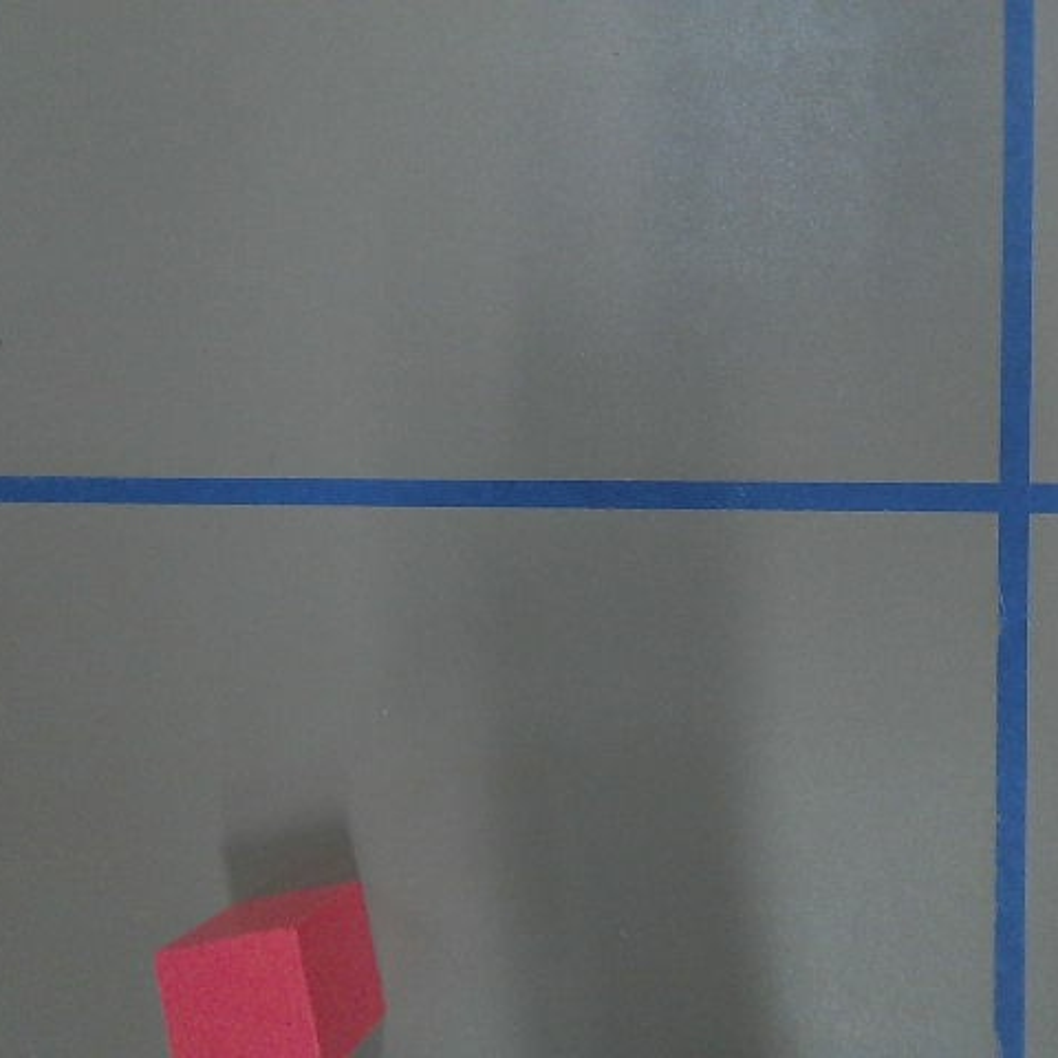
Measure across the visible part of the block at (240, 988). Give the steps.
True span ~ 6.9 cm
Edge pixels: (164, 1002), (374, 964)
Span in pixels = sqrt((374 - 164)**2 + (1002 - 964)**2) = 213 px
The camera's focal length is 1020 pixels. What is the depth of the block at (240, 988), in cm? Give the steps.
Distance = focal length * true span / span in pixels = 1020 * 6.9 / 213 = 33.0 cm
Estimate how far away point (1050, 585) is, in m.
0.348
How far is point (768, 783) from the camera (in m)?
0.358
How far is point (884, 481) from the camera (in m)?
0.355
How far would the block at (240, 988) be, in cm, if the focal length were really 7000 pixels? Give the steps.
Distance = focal length * true span / span in pixels = 7000 * 6.9 / 213 = 226.8 cm
